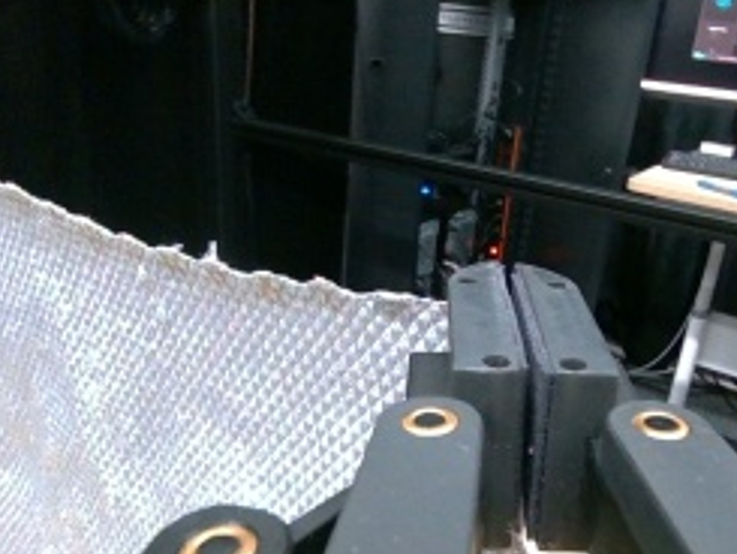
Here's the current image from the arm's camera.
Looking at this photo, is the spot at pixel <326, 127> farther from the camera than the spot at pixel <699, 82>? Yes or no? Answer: yes
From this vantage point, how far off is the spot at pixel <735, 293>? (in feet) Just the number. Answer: 5.4
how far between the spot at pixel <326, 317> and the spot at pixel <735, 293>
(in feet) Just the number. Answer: 5.9
